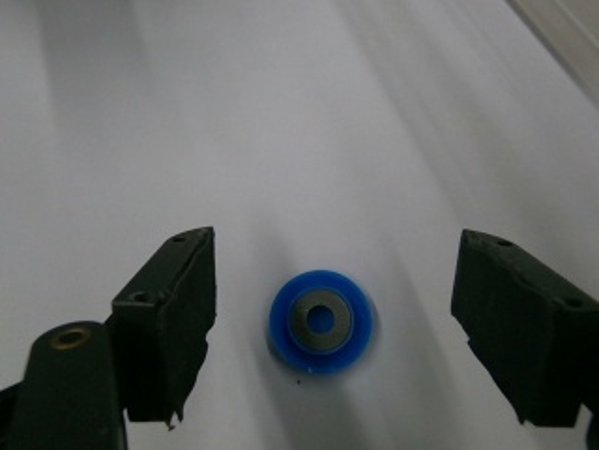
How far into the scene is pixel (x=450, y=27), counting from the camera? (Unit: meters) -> 0.160 m
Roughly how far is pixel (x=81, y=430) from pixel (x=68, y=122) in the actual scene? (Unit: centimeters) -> 13.7 cm
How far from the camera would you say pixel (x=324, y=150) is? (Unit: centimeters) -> 14.3 cm
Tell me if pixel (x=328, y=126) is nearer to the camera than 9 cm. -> No
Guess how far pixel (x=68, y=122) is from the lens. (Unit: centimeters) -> 15.2 cm
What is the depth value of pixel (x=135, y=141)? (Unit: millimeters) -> 148 mm
